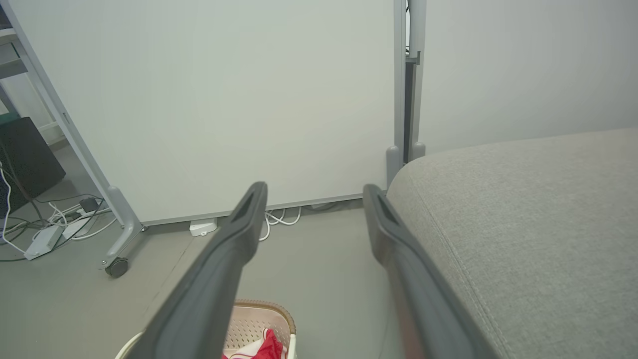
Which one is closer up, the basket at column 259, row 319 or pixel column 242, row 25? basket at column 259, row 319
Depth of pixel column 79, row 255 from the viewer? Answer in millimeters. Digits only. 915
Work out how far pixel column 46, row 149 is from the camera's viewpoint. Answer in millimeters. Digits only. 1659
Which one is less deep in the scene, pixel column 140, row 88 or pixel column 118, row 267? pixel column 140, row 88
Is pixel column 553, row 12 more than 1000 mm from where the picture was taken? Reply YES or NO. NO
